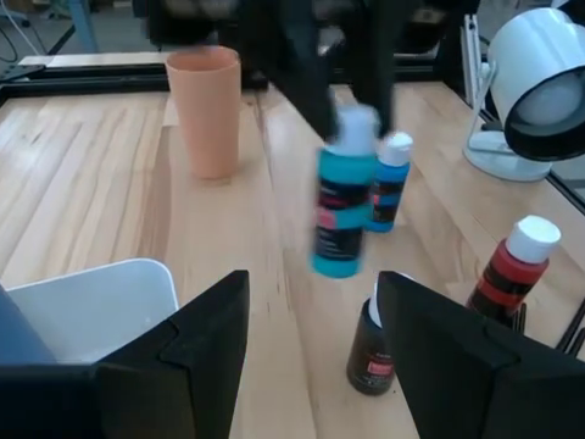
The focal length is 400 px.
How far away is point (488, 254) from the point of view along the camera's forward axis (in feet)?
1.26

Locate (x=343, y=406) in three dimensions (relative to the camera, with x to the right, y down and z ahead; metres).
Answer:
(0.034, 0.128, 0.269)

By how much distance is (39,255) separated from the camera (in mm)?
362

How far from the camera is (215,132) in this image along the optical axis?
0.42 meters

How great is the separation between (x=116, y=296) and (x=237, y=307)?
221 millimetres

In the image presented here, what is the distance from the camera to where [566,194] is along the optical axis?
1.519ft

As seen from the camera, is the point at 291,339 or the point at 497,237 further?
the point at 497,237

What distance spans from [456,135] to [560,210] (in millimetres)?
169

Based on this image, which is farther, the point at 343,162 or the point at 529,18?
the point at 529,18

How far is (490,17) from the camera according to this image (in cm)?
63.7

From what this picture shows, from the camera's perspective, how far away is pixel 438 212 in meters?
0.43

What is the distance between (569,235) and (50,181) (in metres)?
0.57

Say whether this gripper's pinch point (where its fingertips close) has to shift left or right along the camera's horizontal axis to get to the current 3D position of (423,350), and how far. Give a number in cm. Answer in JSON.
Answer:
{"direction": "right", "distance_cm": 2.0}

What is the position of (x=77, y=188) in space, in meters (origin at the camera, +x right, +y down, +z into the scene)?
(-0.245, -0.035, 0.439)

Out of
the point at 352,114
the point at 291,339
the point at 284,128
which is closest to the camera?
the point at 352,114

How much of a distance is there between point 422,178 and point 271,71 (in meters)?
0.33

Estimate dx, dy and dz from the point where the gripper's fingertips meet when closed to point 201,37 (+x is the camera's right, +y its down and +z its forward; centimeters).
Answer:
(-5.6, -11.9, 10.3)

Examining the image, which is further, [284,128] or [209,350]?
[284,128]

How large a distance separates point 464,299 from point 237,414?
0.21 m

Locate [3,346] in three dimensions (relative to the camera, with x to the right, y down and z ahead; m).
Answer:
(-0.150, 0.066, 0.197)

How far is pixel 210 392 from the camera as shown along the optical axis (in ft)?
0.23

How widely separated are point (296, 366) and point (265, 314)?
0.05 metres

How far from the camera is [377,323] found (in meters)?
0.23

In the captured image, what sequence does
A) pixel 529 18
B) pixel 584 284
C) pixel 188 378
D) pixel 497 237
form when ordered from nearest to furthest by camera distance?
pixel 188 378, pixel 584 284, pixel 497 237, pixel 529 18

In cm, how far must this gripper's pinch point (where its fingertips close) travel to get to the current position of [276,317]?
22.1

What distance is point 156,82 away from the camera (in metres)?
0.63

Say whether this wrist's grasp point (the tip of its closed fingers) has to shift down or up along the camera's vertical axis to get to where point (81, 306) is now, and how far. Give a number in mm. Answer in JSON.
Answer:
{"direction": "down", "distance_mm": 40}
